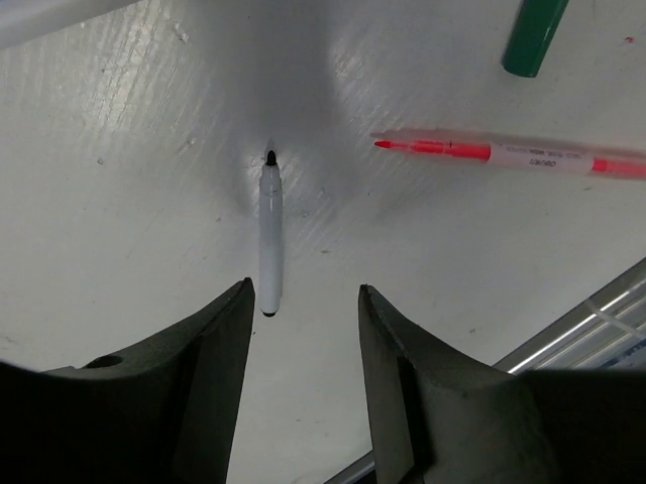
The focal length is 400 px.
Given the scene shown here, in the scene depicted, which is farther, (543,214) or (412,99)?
(543,214)

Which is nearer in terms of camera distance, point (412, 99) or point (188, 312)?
point (412, 99)

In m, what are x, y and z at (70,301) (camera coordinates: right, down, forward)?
(-0.119, 0.027, 0.185)

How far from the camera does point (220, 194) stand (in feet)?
0.522

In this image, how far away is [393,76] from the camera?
13.8 centimetres

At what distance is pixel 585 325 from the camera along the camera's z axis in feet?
0.832

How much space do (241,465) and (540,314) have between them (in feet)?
0.853

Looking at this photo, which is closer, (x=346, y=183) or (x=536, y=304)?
(x=346, y=183)

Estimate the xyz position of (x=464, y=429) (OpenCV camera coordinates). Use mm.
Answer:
(17, 22, 46)

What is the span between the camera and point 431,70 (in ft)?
0.454

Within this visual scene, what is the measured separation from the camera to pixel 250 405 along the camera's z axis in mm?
267

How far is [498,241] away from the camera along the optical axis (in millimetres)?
197

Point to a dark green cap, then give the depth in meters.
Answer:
(535,34), 0.130 meters

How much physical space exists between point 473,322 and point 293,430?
158 millimetres

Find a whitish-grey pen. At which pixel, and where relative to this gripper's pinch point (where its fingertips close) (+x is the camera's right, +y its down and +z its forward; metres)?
(270, 237), offset (-0.017, -0.021, 0.027)

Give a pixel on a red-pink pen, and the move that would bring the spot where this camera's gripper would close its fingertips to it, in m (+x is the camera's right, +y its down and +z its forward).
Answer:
(505,155), offset (0.079, -0.053, 0.008)

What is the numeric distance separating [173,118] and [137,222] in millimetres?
49

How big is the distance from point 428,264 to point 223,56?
5.28 inches

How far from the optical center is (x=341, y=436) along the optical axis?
1.033 ft

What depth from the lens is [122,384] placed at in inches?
2.10
